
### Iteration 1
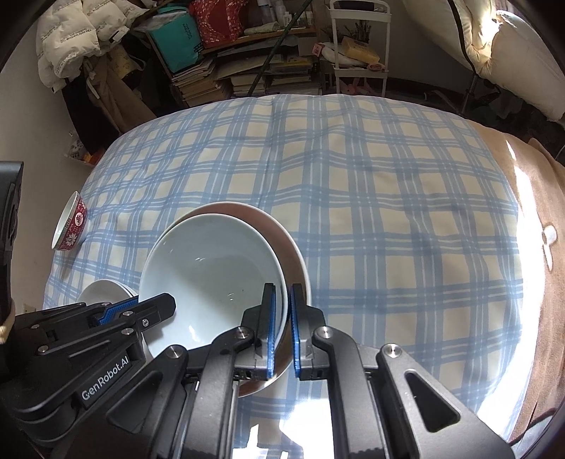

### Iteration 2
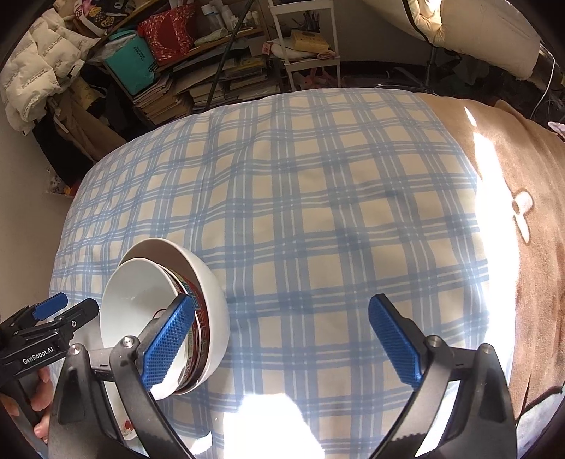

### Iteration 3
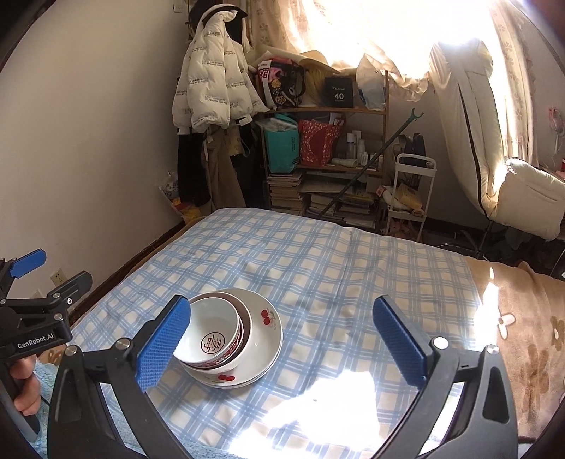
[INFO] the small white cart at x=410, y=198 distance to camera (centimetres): 85.3
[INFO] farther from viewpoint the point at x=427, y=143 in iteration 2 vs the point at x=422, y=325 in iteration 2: point at x=427, y=143 in iteration 2
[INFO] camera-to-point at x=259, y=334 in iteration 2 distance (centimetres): 17.2
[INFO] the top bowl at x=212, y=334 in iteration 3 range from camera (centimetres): 29.6
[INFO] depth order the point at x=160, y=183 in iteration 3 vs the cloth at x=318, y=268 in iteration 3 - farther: point at x=160, y=183 in iteration 3
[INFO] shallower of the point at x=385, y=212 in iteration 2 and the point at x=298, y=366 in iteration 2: point at x=298, y=366 in iteration 2
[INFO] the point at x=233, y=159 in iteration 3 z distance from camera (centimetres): 120.4
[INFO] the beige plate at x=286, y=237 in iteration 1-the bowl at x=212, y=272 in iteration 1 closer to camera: beige plate
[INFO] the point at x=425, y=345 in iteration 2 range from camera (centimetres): 6.1
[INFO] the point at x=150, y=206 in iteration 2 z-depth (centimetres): 25.0
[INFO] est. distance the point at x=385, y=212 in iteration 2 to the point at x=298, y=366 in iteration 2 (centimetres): 15.5
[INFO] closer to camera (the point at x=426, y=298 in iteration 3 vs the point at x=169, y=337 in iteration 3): point at x=169, y=337 in iteration 3
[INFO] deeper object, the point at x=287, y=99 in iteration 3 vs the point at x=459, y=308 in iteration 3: point at x=287, y=99 in iteration 3
